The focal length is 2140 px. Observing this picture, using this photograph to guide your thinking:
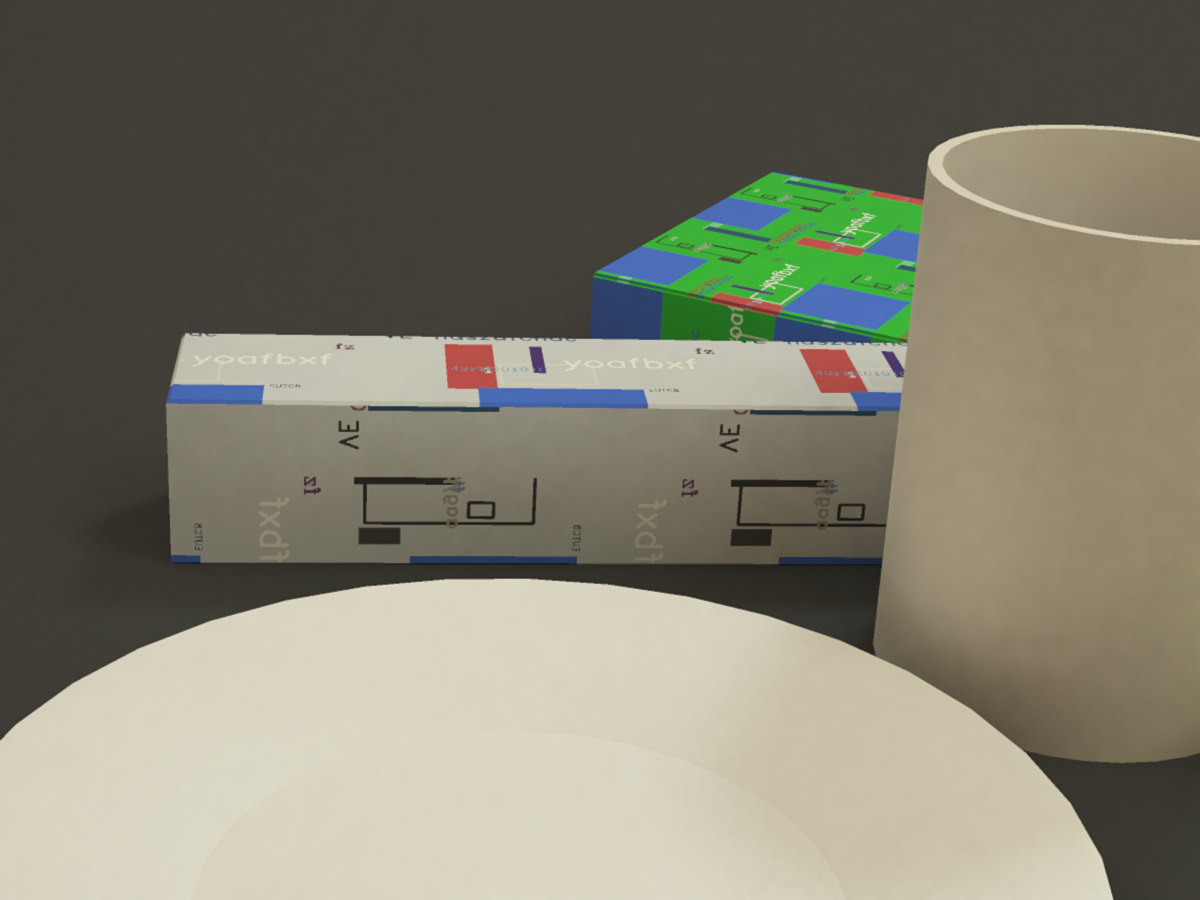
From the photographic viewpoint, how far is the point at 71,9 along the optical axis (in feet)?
3.426

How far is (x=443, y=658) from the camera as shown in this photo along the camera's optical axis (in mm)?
447

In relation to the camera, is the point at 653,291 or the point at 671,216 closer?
the point at 653,291

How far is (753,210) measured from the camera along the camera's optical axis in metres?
0.689

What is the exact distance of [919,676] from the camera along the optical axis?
1.504ft

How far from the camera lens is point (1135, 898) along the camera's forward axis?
399mm

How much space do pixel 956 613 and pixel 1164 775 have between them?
0.053m

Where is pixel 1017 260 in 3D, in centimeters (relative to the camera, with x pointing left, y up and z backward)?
(-8.0, 3.6, -41.2)

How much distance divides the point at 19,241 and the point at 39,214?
0.030m

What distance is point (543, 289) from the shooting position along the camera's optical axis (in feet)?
2.290

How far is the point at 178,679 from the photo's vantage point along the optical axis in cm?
42.7

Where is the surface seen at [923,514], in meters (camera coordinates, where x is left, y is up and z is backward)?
(-0.068, -0.014, -0.448)

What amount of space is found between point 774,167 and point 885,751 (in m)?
0.460

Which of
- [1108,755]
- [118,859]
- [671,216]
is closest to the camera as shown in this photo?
[118,859]

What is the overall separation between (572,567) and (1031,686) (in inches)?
4.80

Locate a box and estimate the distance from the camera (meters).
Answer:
(530,450), 0.501 meters

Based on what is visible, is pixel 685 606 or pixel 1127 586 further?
pixel 685 606

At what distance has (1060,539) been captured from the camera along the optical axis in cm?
42.6
